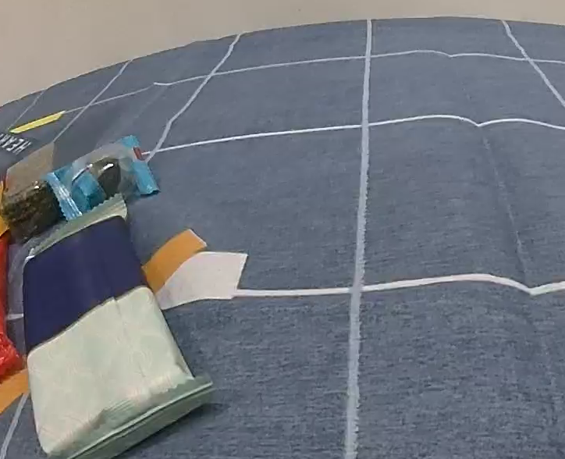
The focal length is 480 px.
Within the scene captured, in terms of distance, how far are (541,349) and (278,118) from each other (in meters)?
0.206

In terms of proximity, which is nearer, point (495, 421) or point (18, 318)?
point (495, 421)

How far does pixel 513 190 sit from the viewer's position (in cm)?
19.1

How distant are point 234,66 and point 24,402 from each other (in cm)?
31.1

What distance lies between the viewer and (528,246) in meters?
0.161

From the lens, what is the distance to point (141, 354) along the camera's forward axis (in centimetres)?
14.0

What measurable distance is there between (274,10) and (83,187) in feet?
1.015

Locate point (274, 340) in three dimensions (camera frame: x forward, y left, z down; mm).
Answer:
(151, 3, 35)

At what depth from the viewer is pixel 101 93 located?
432 millimetres

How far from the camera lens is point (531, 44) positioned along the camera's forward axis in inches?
13.93

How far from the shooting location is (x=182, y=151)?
27.8 centimetres

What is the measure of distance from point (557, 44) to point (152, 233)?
361 millimetres

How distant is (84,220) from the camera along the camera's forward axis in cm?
21.2

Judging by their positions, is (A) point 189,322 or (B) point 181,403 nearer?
(B) point 181,403

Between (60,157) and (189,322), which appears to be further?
(60,157)

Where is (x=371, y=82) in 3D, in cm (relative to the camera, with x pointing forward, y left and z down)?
(30.9, -5.4, -10.0)

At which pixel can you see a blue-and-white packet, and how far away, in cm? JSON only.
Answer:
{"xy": [104, 347], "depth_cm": 14.5}

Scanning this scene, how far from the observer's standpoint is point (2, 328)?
0.175m
